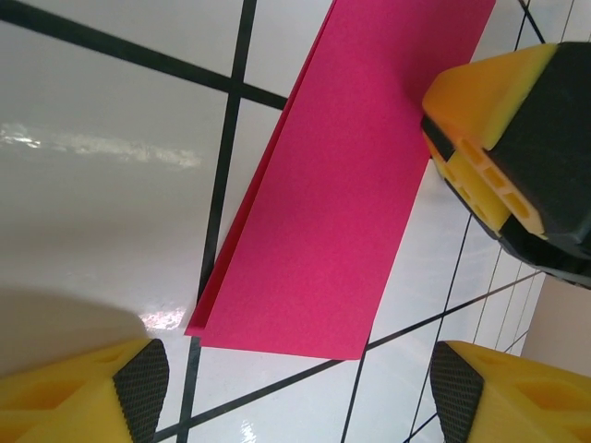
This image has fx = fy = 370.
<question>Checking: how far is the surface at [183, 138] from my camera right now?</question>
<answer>8.8 cm</answer>
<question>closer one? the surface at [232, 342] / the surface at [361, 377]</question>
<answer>the surface at [232, 342]</answer>
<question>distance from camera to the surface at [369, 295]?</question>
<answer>17.0 cm</answer>
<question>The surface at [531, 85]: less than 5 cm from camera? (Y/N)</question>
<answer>N</answer>
